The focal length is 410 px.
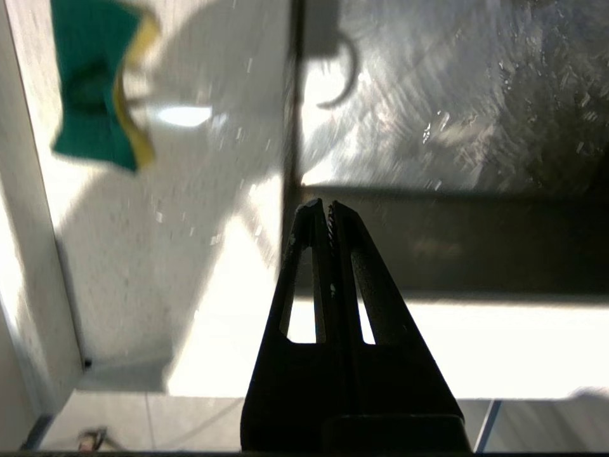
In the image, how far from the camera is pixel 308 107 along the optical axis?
1.505 ft

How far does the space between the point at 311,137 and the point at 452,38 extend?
0.185 metres

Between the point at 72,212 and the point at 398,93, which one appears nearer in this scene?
the point at 72,212

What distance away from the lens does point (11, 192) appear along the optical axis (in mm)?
255

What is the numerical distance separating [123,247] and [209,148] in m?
0.103

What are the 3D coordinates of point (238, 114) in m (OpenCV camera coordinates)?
(-0.044, -0.076, 0.275)

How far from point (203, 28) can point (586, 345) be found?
0.401 metres

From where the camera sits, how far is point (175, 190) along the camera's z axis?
0.294 m

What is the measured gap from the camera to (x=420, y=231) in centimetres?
41.7

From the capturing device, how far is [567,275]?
14.41 inches

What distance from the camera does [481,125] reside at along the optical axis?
49.2cm

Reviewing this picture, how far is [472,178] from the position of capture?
502mm

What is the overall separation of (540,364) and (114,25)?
0.420 m

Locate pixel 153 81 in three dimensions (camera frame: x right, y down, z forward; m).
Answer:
(-0.098, -0.096, 0.266)

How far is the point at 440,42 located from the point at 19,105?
0.401 metres

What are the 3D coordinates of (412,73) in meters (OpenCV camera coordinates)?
(0.119, -0.171, 0.459)

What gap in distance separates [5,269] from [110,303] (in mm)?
78

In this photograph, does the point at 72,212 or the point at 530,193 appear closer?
the point at 72,212

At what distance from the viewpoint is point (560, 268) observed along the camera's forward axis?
37.6cm

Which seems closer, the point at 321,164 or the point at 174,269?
the point at 174,269

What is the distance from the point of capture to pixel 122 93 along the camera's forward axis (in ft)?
0.841
